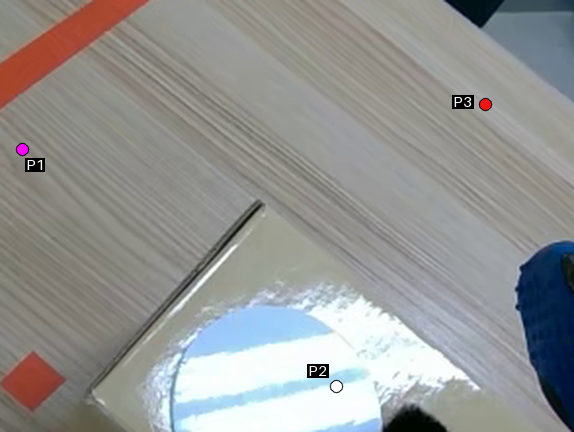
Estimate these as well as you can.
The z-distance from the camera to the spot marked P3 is 519 millimetres.
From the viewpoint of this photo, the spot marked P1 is 380 millimetres away.
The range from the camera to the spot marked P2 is 258 millimetres.
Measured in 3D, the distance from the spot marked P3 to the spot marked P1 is 302 millimetres.
